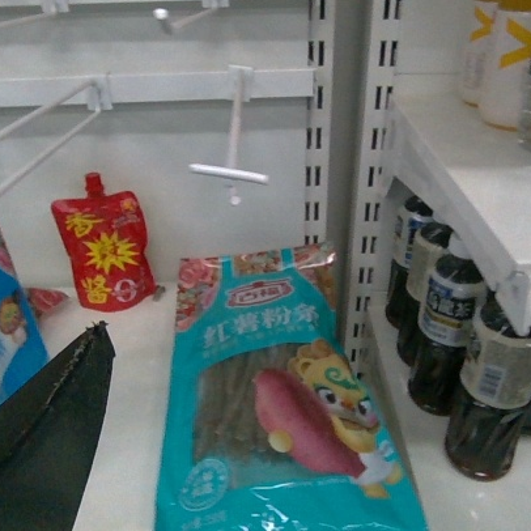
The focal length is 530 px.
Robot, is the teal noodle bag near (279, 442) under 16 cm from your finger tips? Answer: No.
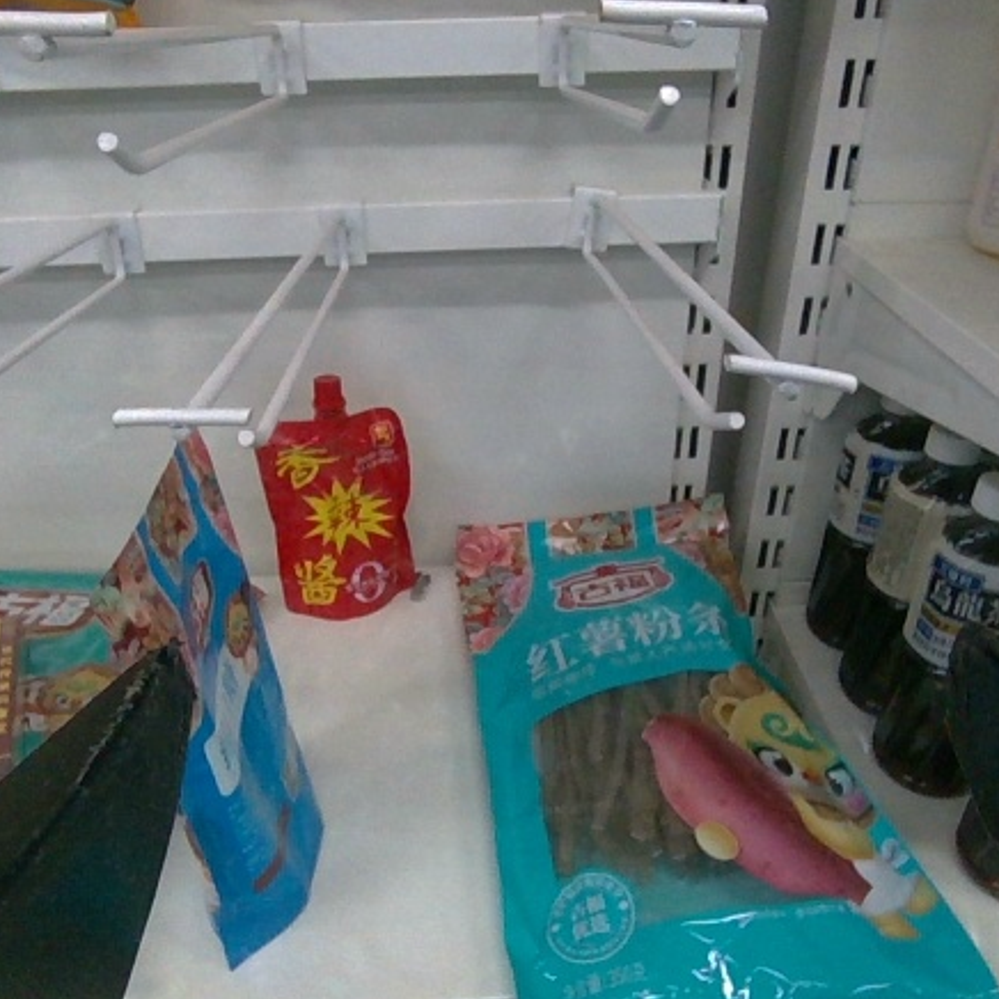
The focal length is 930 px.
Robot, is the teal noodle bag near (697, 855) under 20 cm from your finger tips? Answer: No.
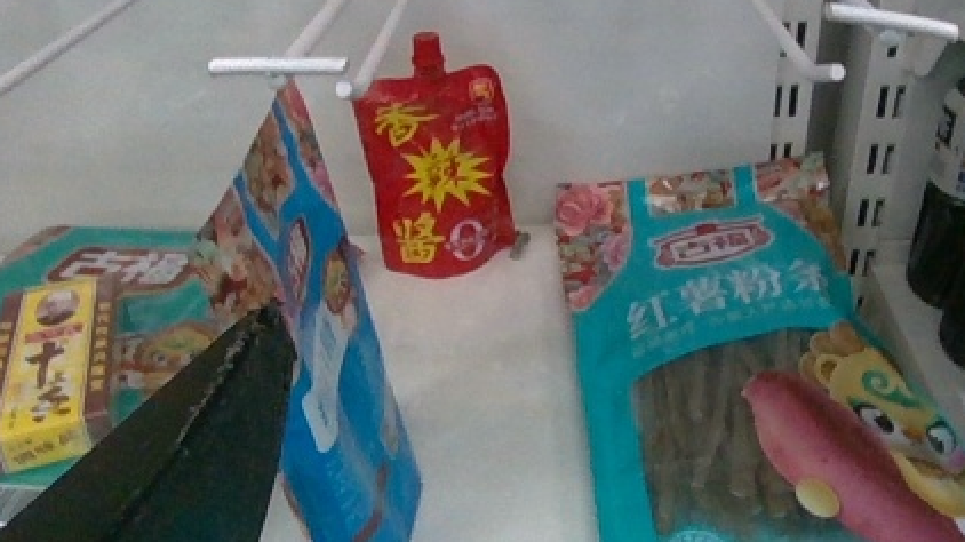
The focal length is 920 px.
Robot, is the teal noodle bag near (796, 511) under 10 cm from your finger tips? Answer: No.
